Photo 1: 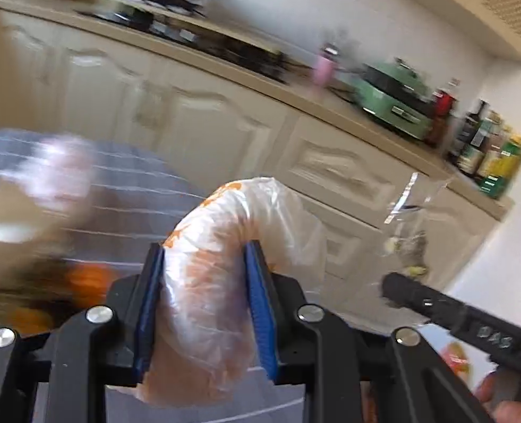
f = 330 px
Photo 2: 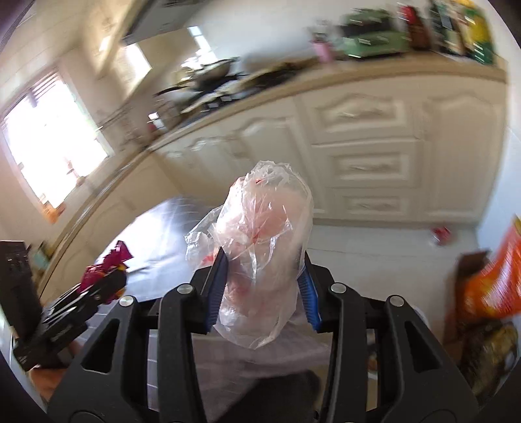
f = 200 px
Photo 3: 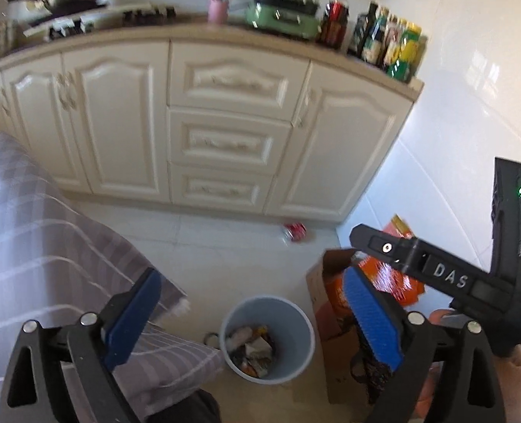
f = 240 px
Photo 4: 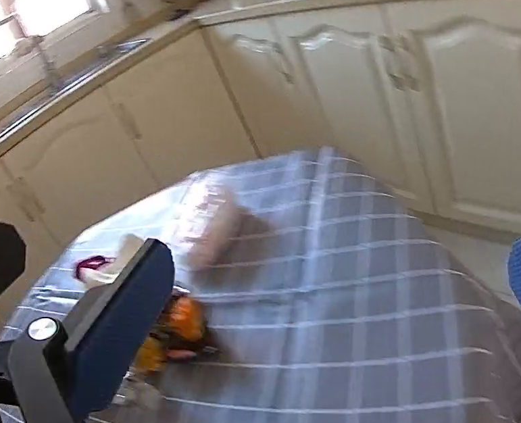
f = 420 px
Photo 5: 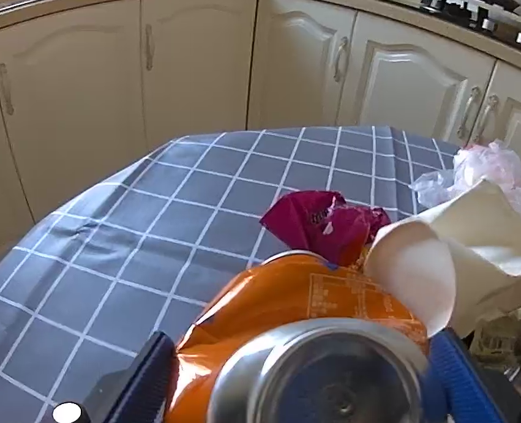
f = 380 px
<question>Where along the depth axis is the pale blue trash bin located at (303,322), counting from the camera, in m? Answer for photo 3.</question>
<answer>0.590 m from the camera.</answer>
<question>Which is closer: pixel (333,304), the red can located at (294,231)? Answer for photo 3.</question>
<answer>pixel (333,304)</answer>
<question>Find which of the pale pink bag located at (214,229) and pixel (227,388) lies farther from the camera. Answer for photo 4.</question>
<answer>The pale pink bag located at (214,229) is more distant.</answer>
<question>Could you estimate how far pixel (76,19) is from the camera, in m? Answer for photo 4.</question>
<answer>That's 1.730 m.</answer>
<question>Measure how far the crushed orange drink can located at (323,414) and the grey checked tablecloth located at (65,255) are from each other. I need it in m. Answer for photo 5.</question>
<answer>About 0.187 m apart.</answer>
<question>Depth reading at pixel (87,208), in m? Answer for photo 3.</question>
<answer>Its depth is about 0.934 m.</answer>
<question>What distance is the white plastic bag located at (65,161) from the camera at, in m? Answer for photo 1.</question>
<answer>Somewhere near 0.282 m.</answer>
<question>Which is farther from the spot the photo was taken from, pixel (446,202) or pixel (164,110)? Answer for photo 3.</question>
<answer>It would be pixel (164,110).</answer>
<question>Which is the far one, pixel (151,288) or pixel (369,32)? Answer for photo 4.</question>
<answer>Pixel (369,32), it's more distant.</answer>
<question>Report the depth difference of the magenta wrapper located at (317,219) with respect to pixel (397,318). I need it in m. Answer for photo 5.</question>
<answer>Around 0.057 m deeper.</answer>
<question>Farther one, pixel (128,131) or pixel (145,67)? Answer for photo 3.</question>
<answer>That would be pixel (128,131).</answer>
